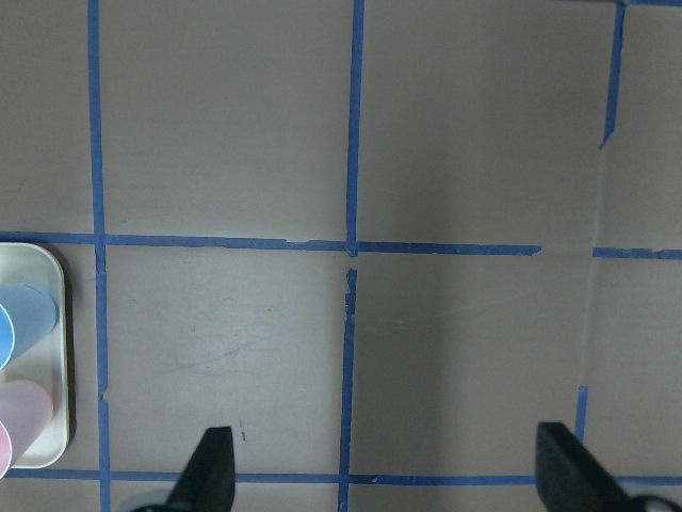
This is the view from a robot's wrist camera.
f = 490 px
the IKEA cup at (27, 306) horizontal side vs hand: Left
jaw tips to the IKEA cup at (27, 306) forward along the tool axis: 25.7 cm
